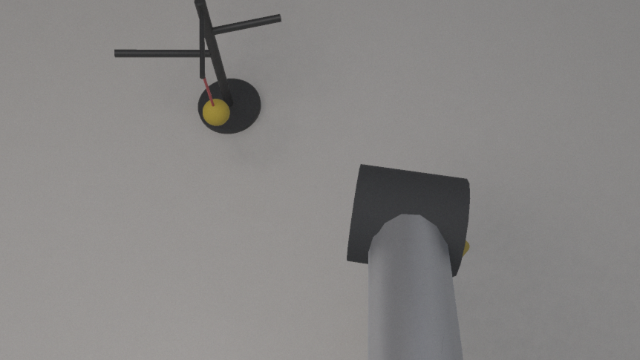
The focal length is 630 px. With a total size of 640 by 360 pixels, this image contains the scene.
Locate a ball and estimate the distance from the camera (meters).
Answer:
[216,112], 0.907 meters

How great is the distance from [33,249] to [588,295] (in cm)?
88.2

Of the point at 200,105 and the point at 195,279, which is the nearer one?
the point at 195,279

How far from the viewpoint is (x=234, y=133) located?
3.599ft

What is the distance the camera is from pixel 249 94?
1118 mm

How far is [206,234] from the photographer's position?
1.02 metres

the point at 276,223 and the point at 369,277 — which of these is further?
the point at 276,223

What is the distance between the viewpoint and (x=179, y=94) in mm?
1138

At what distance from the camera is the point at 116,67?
116.7 centimetres

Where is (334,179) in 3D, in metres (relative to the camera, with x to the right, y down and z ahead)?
(0.024, -0.001, 1.057)

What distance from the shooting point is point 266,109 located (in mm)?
1120

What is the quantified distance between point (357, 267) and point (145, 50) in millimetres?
470

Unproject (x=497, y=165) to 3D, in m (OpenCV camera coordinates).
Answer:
(0.301, -0.025, 1.062)

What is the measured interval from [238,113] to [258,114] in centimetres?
3.6

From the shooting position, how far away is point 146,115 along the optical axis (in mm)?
1121

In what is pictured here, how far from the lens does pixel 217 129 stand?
42.92 inches

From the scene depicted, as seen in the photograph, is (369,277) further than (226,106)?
No

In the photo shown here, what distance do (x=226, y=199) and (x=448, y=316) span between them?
0.65 metres
